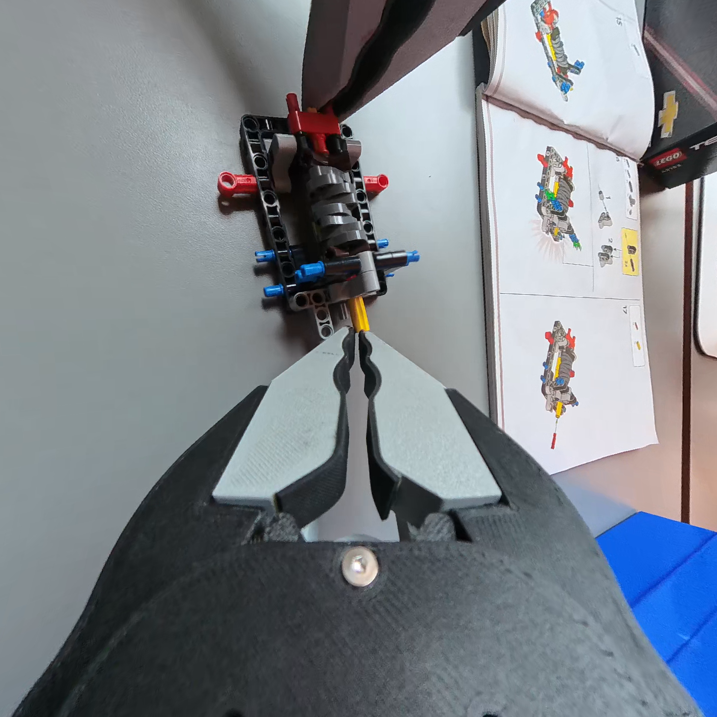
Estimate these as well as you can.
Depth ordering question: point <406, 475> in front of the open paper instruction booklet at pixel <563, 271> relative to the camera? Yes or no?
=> yes
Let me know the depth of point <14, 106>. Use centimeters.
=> 11.1
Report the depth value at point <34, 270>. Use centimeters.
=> 11.3
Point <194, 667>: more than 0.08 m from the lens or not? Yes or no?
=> no
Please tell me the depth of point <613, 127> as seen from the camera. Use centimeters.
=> 24.8
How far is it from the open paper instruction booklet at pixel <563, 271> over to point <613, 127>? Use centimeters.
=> 13.2
